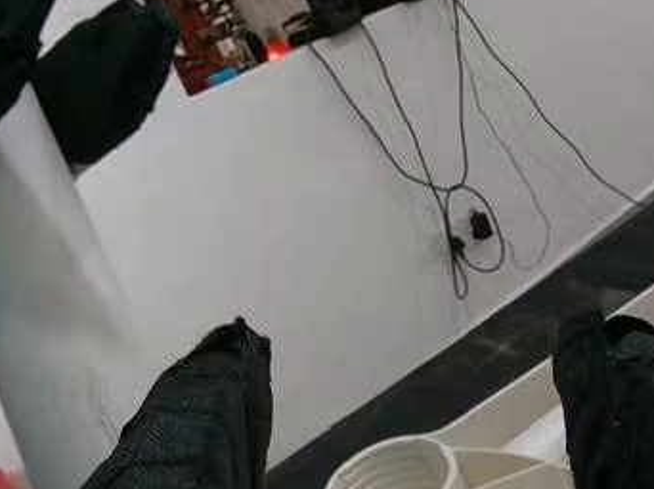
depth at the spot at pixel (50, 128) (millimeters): 185
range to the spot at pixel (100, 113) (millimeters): 180
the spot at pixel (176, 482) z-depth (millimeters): 68
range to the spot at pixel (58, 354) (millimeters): 173
